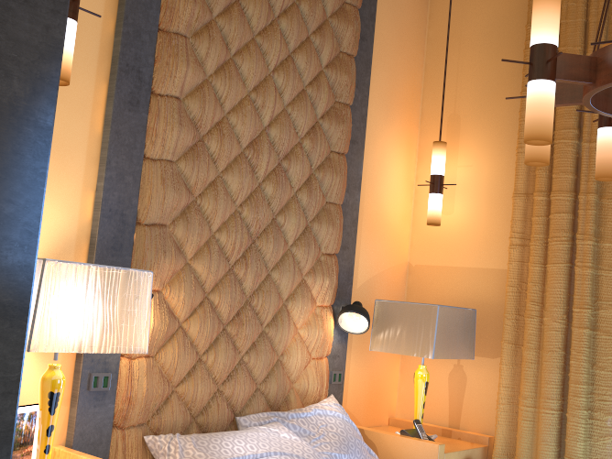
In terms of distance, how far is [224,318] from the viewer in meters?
3.95

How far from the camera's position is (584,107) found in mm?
4705

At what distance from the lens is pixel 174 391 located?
371 centimetres

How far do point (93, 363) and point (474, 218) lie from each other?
9.02ft

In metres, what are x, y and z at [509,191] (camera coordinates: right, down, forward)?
(1.26, -0.24, 5.07)

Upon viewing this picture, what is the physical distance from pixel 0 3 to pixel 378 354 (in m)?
3.87

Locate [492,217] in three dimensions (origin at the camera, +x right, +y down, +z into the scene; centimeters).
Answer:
(116, -8, 512)

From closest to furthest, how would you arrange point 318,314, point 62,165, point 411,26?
point 62,165 → point 318,314 → point 411,26

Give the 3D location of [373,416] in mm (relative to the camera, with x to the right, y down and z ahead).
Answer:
(422, 1175, 5144)

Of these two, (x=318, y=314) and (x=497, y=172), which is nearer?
(x=318, y=314)

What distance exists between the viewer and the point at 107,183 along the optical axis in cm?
340

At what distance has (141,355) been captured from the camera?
353 cm

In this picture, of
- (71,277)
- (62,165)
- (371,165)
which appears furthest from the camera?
(371,165)

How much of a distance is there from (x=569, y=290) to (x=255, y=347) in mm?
1821

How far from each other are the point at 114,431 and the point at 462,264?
8.51 ft

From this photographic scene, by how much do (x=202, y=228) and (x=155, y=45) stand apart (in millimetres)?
863

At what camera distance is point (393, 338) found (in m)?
4.64

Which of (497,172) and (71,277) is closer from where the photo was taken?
(71,277)

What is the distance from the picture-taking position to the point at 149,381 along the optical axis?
11.6ft

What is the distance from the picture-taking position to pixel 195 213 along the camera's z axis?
12.3ft

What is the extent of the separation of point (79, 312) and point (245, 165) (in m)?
1.55

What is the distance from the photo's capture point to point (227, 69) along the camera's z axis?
3921 mm
